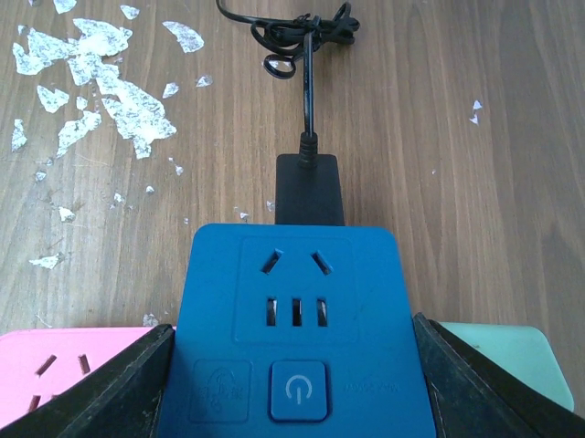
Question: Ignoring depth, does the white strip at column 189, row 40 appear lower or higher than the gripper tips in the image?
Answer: Higher.

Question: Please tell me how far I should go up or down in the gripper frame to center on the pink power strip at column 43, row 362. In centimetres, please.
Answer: 3.4 centimetres down.

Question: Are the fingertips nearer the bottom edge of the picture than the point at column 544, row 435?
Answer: No.

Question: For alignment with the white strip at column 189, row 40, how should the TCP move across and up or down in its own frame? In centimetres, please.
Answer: 6.1 centimetres to the left, 7.4 centimetres up.

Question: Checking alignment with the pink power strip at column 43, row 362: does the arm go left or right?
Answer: Left.

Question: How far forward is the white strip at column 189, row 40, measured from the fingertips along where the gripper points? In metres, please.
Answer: ~0.159 metres.

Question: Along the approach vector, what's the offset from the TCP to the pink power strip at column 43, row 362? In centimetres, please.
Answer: ~2.4 centimetres.

